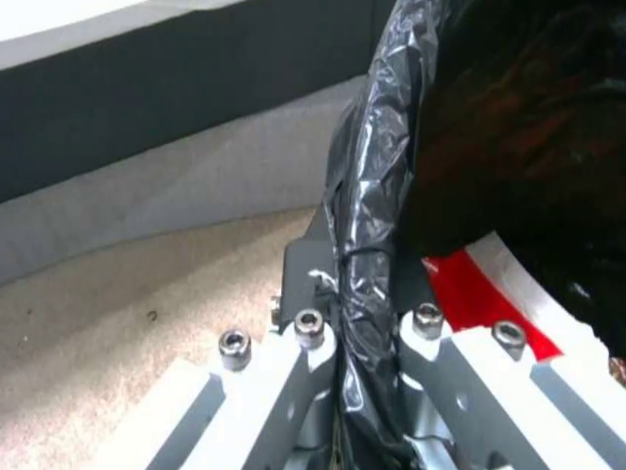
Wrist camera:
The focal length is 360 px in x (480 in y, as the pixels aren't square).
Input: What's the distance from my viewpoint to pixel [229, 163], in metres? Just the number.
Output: 0.539
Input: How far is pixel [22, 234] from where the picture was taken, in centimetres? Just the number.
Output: 49.4
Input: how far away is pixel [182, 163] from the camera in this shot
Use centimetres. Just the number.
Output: 51.5
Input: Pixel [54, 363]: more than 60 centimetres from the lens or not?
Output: No.
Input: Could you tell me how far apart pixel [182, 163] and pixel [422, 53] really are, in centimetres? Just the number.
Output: 46.2
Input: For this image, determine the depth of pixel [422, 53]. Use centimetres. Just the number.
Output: 11.2
